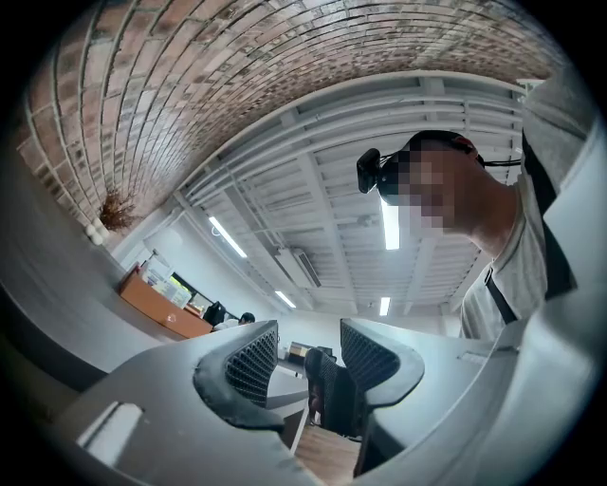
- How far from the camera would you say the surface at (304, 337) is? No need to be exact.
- 4.3 m
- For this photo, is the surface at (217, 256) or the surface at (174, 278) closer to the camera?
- The surface at (174, 278)
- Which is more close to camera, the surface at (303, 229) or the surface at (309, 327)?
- The surface at (303, 229)
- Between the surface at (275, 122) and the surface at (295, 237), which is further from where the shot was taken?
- The surface at (295, 237)
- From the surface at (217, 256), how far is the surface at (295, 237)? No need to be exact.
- 2.7 m
